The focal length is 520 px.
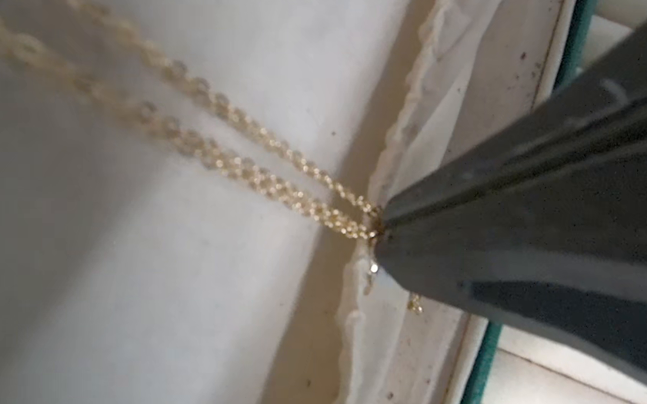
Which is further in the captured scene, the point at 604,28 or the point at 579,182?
the point at 604,28

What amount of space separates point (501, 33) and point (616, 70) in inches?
3.69

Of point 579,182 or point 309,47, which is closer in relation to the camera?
point 579,182

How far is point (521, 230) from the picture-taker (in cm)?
6.7

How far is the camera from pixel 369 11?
0.344ft

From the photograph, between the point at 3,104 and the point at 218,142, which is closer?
the point at 3,104

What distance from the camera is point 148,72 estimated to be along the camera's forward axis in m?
0.064

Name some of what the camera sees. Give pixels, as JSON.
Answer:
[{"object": "jewelry chain", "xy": [171, 133]}]

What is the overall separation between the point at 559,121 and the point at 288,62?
43mm

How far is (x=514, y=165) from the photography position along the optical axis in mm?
73

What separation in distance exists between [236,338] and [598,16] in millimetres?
136

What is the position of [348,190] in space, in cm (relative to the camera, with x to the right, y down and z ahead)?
(0.5, -0.2, 11.2)

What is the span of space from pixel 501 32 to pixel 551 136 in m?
0.093

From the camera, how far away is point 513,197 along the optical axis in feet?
0.232

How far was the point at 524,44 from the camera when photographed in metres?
0.150

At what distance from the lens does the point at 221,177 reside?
0.262 feet

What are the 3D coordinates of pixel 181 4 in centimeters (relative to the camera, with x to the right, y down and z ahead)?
(-1.8, -2.3, 6.6)

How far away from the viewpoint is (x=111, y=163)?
0.063m
